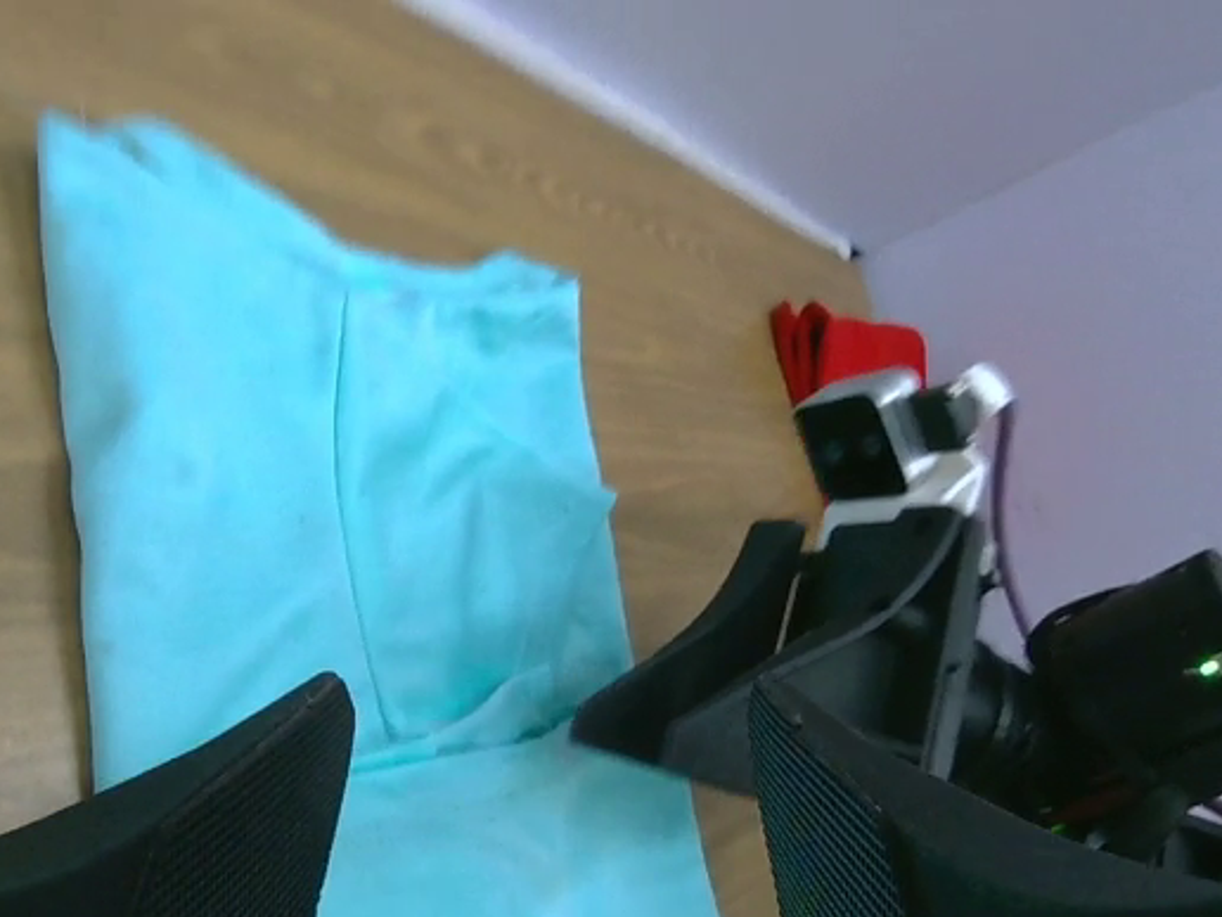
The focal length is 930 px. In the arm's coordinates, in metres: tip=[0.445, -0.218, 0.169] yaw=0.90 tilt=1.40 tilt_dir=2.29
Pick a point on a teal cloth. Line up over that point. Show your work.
Teal cloth: at (332, 449)
Spot straight below the gripper: (153, 817)
Offset right in the picture ≈ 0.030 m
Offset up in the picture ≈ 0.121 m
Picture right, in the arm's axes = (cos(yaw), sin(yaw)) = (cos(0.90), sin(0.90)) = (0.622, 0.783)
Picture up, in the arm's axes = (-sin(yaw), cos(yaw)) = (-0.783, 0.622)
Move = offset right * picture right + offset up * picture up = 0.030 * (0.622, 0.783) + 0.121 * (-0.783, 0.622) = (-0.076, 0.099) m
Goal = tip + move = (0.445, -0.218) + (-0.076, 0.099) = (0.369, -0.119) m
Distance to move = sqrt((-0.076)^2 + 0.099^2) = 0.125 m
Already lined up (within 0.02 m)? 0.125 >= 0.02, so no
